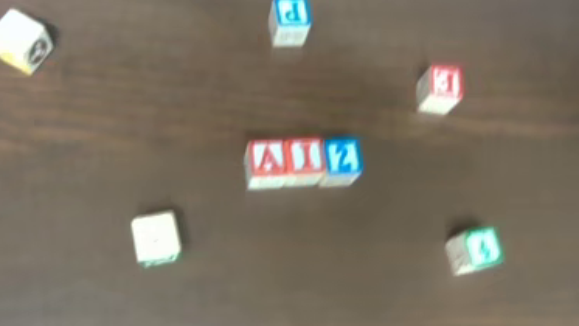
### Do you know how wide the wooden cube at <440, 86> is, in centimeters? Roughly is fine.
About 4cm.

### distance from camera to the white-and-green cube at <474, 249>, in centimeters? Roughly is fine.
41cm or so.

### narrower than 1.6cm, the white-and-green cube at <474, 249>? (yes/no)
no

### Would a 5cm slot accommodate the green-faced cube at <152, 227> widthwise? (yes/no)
yes

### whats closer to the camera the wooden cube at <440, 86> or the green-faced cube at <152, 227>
That would be the green-faced cube.

